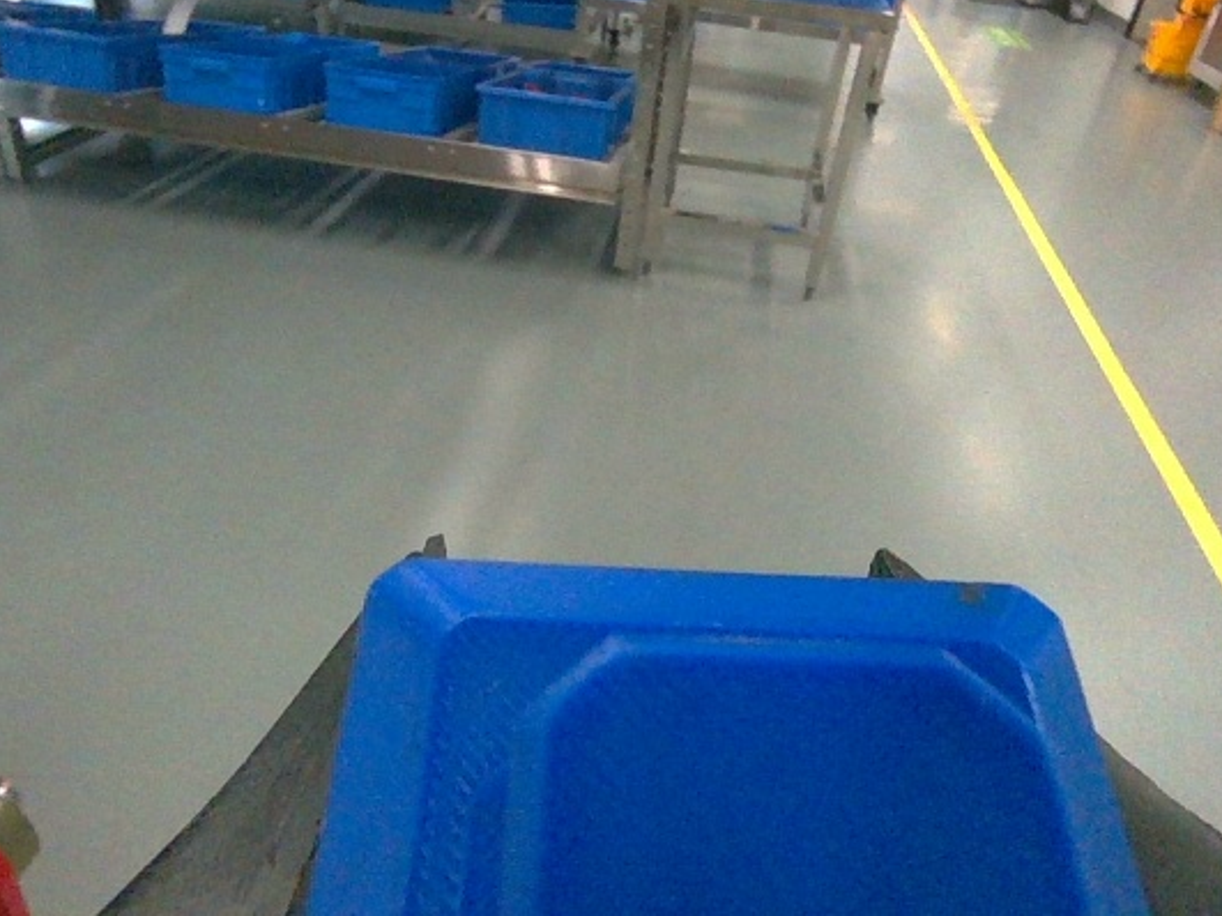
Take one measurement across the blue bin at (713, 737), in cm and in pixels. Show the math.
Real size ≈ 5.3 cm
Edges: (341, 737), (1096, 737)
Size in pixels = 1096 − 341 = 755 px
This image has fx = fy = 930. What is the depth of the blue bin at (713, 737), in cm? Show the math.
Distance = focal length × real size / size in pixels = 930 × 5.3 / 755 = 6.5 cm
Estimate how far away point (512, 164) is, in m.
2.431
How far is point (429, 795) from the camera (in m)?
0.061
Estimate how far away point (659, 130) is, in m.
2.482
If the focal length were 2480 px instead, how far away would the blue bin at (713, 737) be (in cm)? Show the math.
Distance = focal length × real size / size in pixels = 2480 × 5.3 / 755 = 17.4 cm
